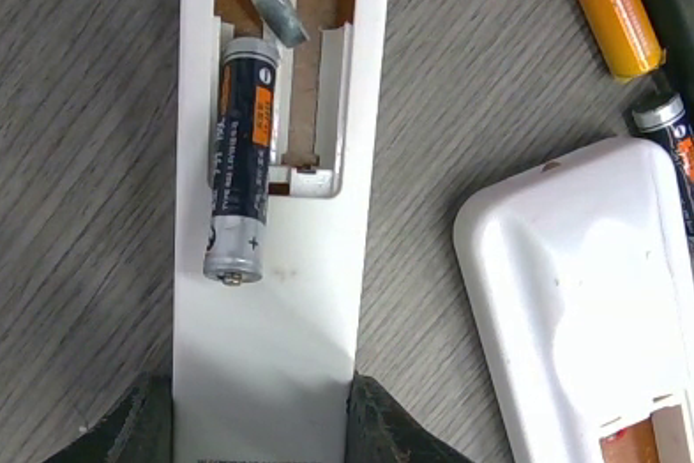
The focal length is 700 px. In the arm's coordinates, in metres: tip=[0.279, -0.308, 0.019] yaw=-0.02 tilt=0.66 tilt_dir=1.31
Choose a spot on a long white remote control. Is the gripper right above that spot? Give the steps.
Long white remote control: pixel (265, 292)
Where the gripper would land: (259, 389)
Offset right in the picture ≈ -0.002 m
Offset up in the picture ≈ 0.025 m
Picture right, in the arm's axes = (cos(yaw), sin(yaw)) = (cos(-0.02), sin(-0.02)) = (1.000, -0.020)
Picture up, in the arm's axes = (-sin(yaw), cos(yaw)) = (0.020, 1.000)
Move = offset right · picture right + offset up · picture up = -0.002 · (1.000, -0.020) + 0.025 · (0.020, 1.000) = (-0.002, 0.025) m
Goal = tip + move = (0.279, -0.308) + (-0.002, 0.025) = (0.277, -0.283) m
Length of the move = √((-0.002)² + 0.025²) = 0.025 m
Lined up (within 0.02 m)? 0.025 ≥ 0.02, so no
